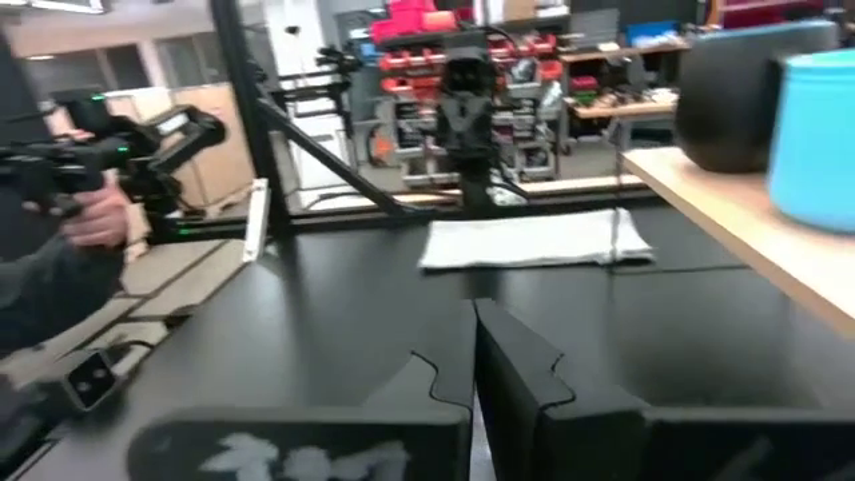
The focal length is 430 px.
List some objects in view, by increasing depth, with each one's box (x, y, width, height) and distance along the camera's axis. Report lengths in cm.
1. wooden desk: [624, 147, 231, 190]; 21.6 cm
2. light blue cup: [768, 49, 87, 183]; 23.8 cm
3. computer monitor: [676, 20, 163, 154]; 31.7 cm
4. white folded cloth: [419, 208, 234, 62]; 59.6 cm
5. red storage bin: [540, 60, 22, 22]; 214.9 cm
6. wooden desk: [565, 98, 111, 21]; 216.3 cm
7. red storage bin: [570, 76, 28, 16]; 251.1 cm

